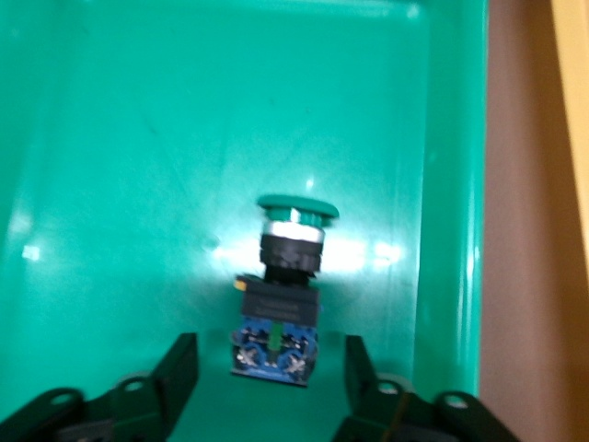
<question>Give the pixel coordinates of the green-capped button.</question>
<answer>[281, 295]</answer>
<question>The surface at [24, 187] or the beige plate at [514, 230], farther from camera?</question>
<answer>This image doesn't seem to have a beige plate in it.</answer>
